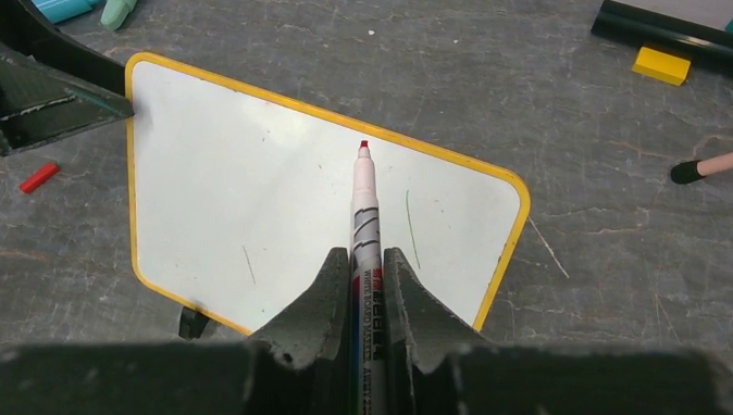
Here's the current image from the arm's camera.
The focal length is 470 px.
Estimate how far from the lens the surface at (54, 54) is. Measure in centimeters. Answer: About 37.3 cm.
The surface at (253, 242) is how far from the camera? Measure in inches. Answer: About 14.2 in.
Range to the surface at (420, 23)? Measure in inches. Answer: About 21.4 in.
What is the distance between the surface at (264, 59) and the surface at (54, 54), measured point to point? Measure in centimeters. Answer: About 22.0 cm.
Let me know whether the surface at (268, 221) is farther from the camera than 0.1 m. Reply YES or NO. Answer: YES.
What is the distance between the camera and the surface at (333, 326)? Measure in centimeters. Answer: About 8.4 cm.
